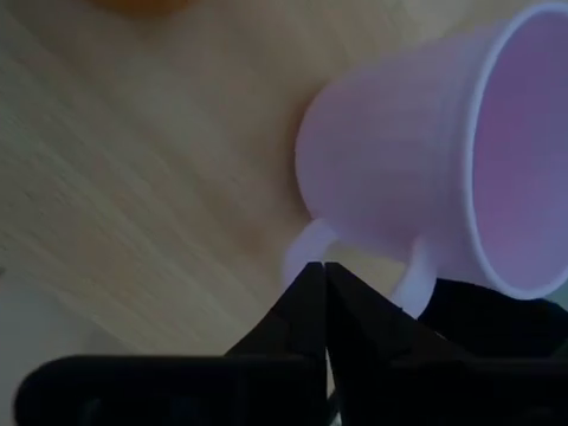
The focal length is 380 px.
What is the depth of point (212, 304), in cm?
17.4
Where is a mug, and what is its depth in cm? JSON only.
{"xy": [454, 143], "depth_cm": 10.2}
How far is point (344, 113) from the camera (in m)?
0.150
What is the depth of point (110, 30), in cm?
13.6
